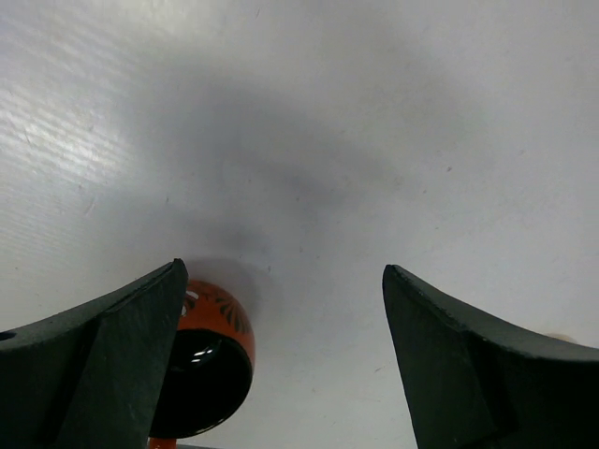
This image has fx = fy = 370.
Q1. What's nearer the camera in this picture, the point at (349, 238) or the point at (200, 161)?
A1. point at (200, 161)

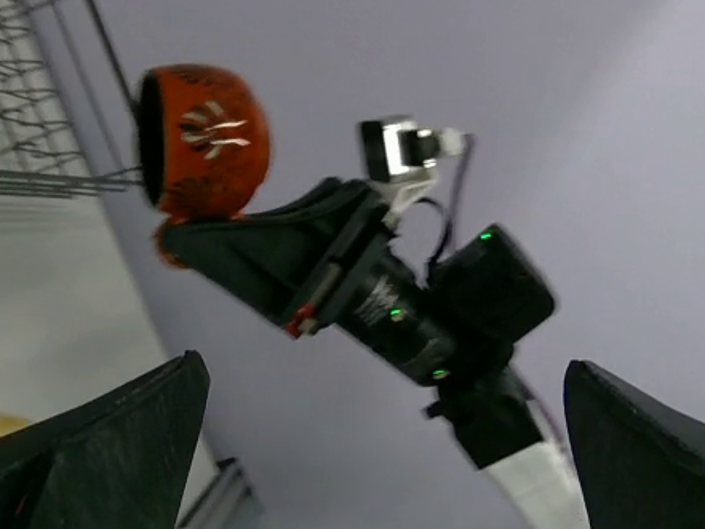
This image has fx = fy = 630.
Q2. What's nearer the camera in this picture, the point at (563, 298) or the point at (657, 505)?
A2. point at (657, 505)

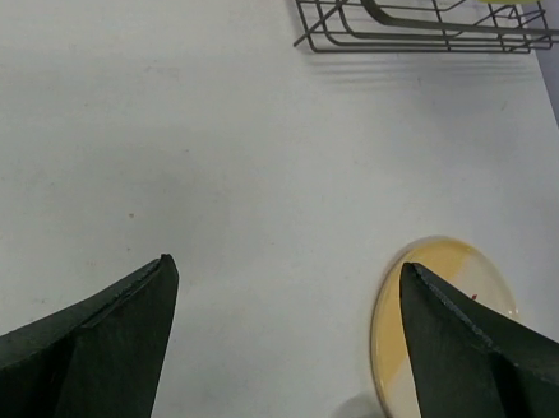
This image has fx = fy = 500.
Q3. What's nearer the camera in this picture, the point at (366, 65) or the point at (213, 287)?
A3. point at (213, 287)

